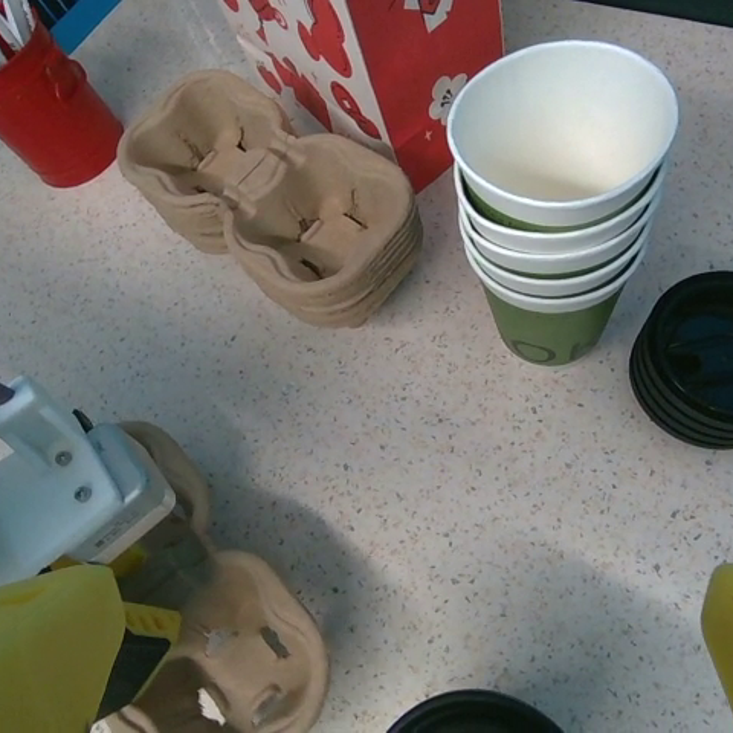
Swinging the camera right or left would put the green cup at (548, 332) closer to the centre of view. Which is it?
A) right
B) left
A
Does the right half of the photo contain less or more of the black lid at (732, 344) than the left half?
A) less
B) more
B
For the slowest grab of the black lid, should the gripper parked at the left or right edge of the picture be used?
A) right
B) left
B
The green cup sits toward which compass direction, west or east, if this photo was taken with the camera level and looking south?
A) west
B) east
A
